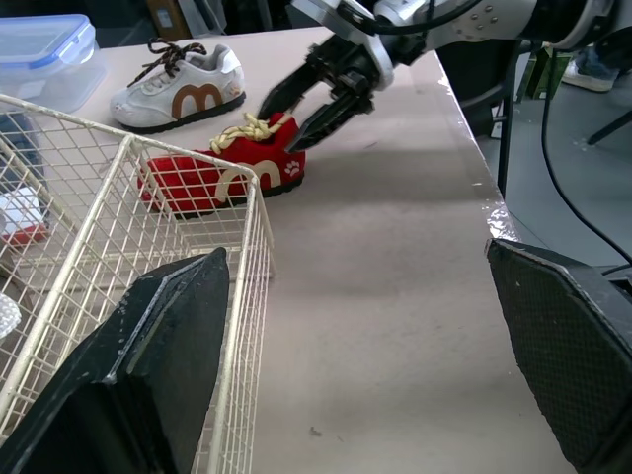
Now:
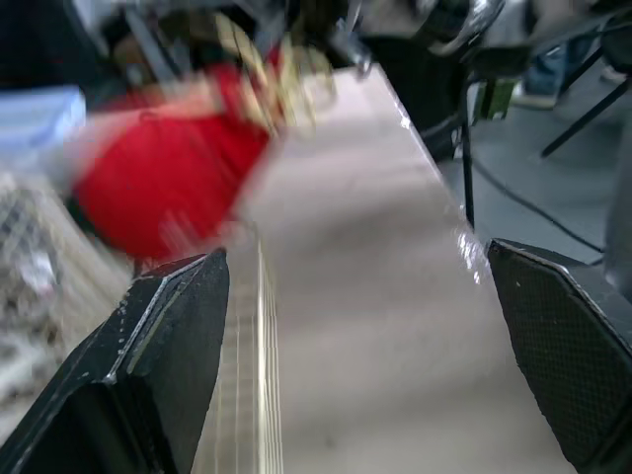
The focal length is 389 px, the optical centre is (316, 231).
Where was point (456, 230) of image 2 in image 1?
[487, 206]
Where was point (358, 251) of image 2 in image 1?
[373, 221]
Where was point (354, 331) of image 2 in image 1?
[355, 310]
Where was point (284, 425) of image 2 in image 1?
[263, 407]
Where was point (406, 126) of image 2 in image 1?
[444, 87]
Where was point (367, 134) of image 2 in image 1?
[399, 93]
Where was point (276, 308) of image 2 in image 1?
[272, 275]
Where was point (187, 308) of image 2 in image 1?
on the gripper
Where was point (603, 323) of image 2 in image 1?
on the gripper
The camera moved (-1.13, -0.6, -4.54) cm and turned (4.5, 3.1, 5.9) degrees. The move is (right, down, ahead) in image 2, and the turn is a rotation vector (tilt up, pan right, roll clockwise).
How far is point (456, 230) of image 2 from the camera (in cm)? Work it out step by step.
Same point in image 1: (487, 206)
Lens distortion: small
Corrected for the turn = (487, 206) rotated by (-4.5, -3.1, -5.9) degrees = (460, 221)
Shift in y = 221 - 230 = -9 px, too small to triangulate
Depth ~ 39.7 cm
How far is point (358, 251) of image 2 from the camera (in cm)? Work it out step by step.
Same point in image 1: (373, 221)
Lens distortion: small
Corrected for the turn = (373, 221) rotated by (-4.5, -3.1, -5.9) degrees = (352, 247)
Shift in x = 352 - 358 = -6 px, too small to triangulate
Depth ~ 38.9 cm
